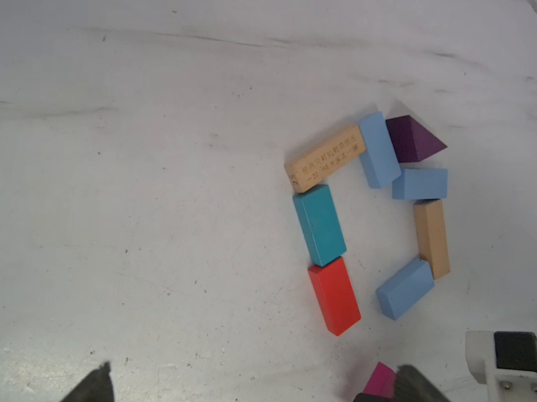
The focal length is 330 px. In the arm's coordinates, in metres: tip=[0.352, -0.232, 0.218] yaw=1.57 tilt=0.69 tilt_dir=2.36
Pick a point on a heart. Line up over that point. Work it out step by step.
Heart: pixel (318, 225)
Going straight down, the gripper lands at: (115, 260)
Error right in the image ≈ 0.188 m
Error up in the image ≈ 0.020 m
Image right, in the arm's axes = (cos(yaw), sin(yaw)) = (cos(1.57), sin(1.57)) = (0.001, 1.000)
Image up, in the arm's axes = (-sin(yaw), cos(yaw)) = (-1.000, 0.001)
Move = error right · image right + error up · image up = 0.188 · (0.001, 1.000) + 0.020 · (-1.000, 0.001) = (-0.020, 0.188) m
New position = tip + move = (0.352, -0.232) + (-0.020, 0.188) = (0.332, -0.044) m
Distance to move = √((-0.020)² + 0.188²) = 0.189 m
Lined up to begin with (within 0.02 m)? 0.189 ≥ 0.02, so no
